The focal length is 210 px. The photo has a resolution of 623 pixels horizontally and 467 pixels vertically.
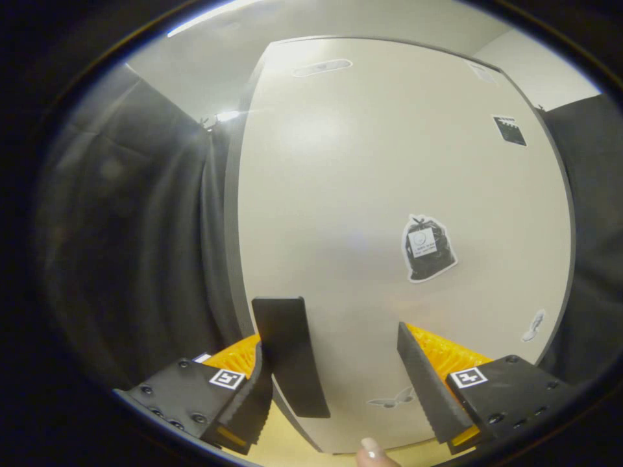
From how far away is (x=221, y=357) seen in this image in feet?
0.294

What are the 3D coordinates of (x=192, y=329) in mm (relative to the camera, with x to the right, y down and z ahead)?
(-470, 391, 630)

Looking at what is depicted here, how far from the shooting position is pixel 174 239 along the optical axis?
66.5cm

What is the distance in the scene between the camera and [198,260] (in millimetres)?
758

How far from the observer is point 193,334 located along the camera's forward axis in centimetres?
62.4

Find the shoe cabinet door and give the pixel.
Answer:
[387, 181]

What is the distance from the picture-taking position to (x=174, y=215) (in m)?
0.674

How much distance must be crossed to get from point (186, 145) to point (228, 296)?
0.732 metres

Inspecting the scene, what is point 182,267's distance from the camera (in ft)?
2.227

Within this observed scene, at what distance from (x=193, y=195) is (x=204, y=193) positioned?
0.055 meters

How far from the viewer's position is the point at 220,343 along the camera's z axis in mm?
705

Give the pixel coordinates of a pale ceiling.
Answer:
(217, 58)

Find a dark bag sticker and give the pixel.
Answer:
[427,249]

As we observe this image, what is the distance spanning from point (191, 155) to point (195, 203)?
0.804ft

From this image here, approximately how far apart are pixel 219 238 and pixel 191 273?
0.635 ft

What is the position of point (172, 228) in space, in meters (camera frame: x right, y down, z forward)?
(-0.518, -0.026, 0.664)

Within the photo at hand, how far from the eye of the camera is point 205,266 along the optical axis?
2.497 feet
